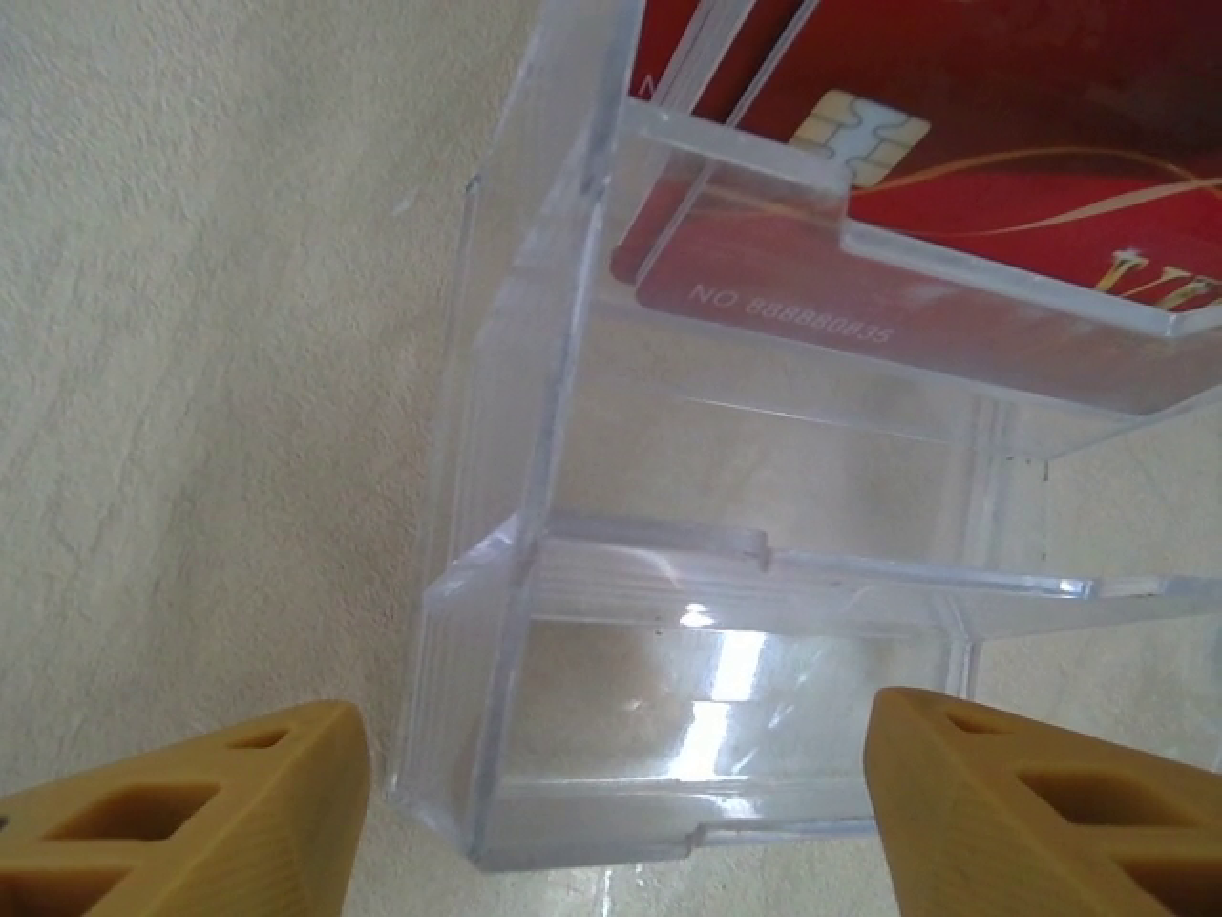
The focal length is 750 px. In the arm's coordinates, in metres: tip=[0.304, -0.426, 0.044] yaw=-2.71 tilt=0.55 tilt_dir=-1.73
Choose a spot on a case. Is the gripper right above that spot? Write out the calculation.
Case: at (596, 705)
Going straight down, the gripper lands at: (557, 669)
Gap right in the image ~ 0.007 m
Gap up in the image ~ -0.006 m
Image right, in the arm's axes = (cos(yaw), sin(yaw)) = (cos(-2.71), sin(-2.71)) = (-0.908, -0.418)
Image up, in the arm's axes = (-sin(yaw), cos(yaw)) = (0.418, -0.908)
Move = gap right * image right + gap up * image up = 0.007 * (-0.908, -0.418) + (-0.006) * (0.418, -0.908) = (-0.009, 0.003) m
Goal = tip + move = (0.304, -0.426) + (-0.009, 0.003) = (0.295, -0.423) m
Distance to move = sqrt((-0.009)**2 + 0.003**2) = 0.009 m
Lined up (within 0.02 m)? 0.009 < 0.02, so yes
